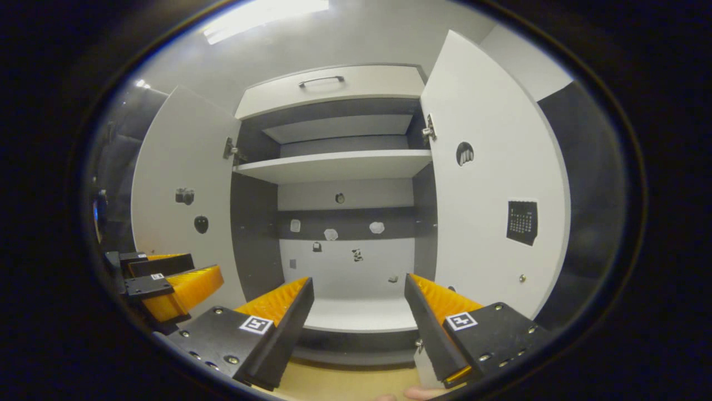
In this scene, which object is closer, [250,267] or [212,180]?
[212,180]

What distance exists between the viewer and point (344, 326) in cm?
36.9

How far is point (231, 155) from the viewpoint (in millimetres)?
369

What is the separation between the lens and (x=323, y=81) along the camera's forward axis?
346 millimetres

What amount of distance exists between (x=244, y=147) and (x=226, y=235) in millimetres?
282

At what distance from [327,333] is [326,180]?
0.58 meters

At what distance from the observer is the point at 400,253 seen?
2.089 ft

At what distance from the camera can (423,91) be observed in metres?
0.34

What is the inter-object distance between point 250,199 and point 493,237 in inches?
22.90

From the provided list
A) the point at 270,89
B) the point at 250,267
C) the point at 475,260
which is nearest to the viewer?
the point at 475,260

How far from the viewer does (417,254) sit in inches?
22.62

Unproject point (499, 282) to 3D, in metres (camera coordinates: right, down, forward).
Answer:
(0.165, 0.102, 0.138)

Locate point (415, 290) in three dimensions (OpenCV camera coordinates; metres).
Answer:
(0.042, 0.070, 0.110)

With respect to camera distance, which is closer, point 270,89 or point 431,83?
point 431,83

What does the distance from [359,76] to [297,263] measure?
75.0 cm

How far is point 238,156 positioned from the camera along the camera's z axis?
40.1 centimetres

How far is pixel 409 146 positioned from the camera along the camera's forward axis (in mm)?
596

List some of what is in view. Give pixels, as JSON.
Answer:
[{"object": "floor", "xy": [345, 384]}]
